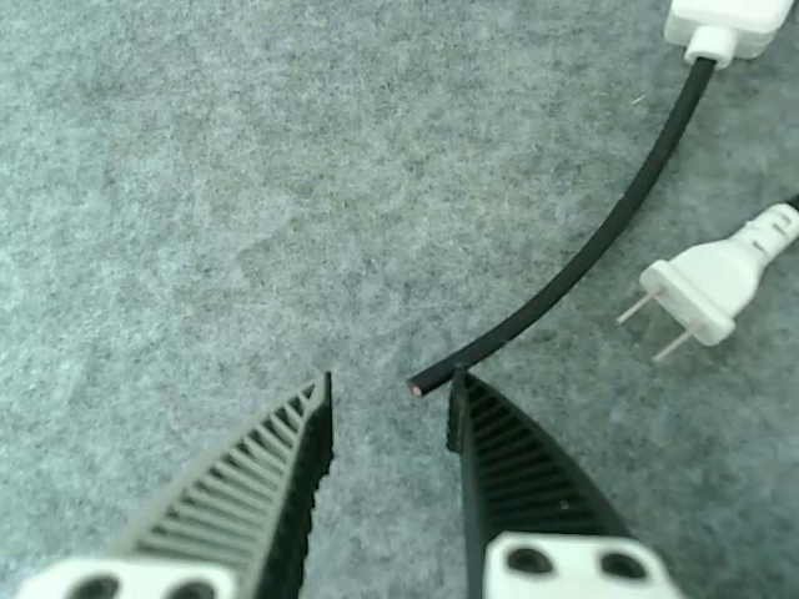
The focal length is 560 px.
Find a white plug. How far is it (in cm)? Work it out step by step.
Pixel: (708, 283)
Edge pixels: (698, 245), (734, 322)
Size in the image = √((734 − 698)² + (322 − 245)²) = 85 px
Real size ≈ 2.0 cm
Depth = focal length × real size / size in the image = 560 × 2.0 / 85 = 13.2 cm
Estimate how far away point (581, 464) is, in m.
0.14
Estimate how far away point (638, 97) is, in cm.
16.7
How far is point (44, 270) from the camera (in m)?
0.19
